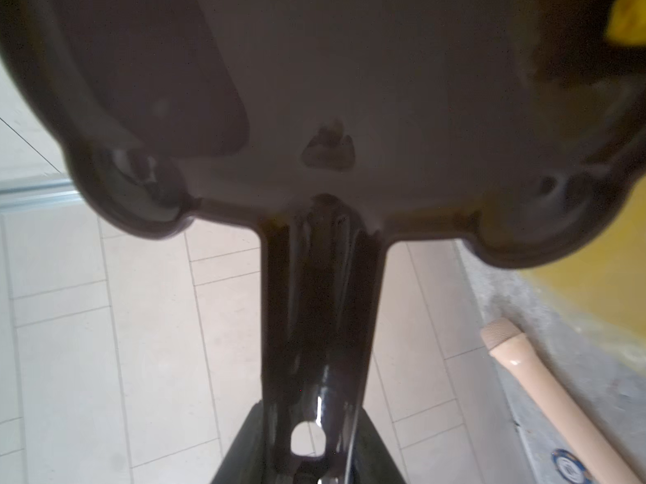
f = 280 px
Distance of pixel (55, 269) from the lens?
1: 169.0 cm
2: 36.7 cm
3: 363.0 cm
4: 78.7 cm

2

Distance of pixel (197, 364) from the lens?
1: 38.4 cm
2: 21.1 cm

1

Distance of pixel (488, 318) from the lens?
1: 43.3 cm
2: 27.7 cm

1

